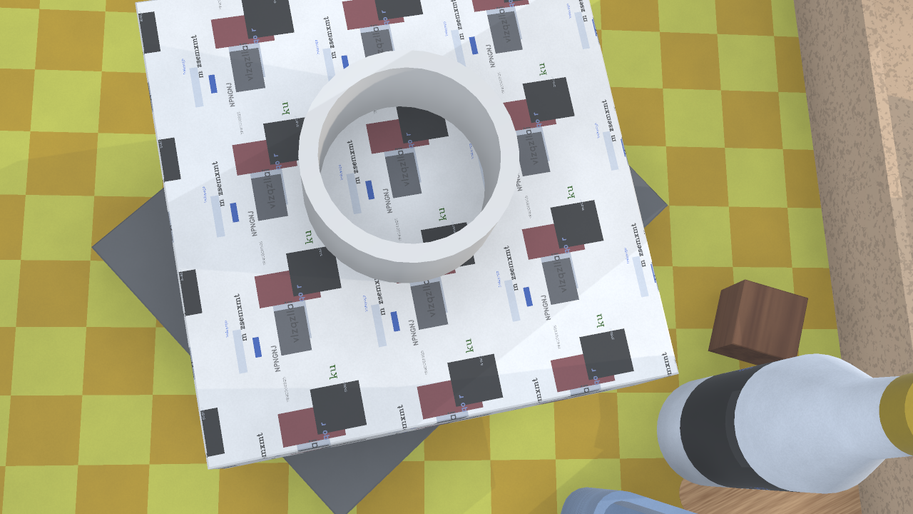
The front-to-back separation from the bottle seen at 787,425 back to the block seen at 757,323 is 132 mm.
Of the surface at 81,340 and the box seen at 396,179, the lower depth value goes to the box seen at 396,179.
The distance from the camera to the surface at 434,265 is 426 mm.
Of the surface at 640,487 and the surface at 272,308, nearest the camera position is the surface at 272,308.
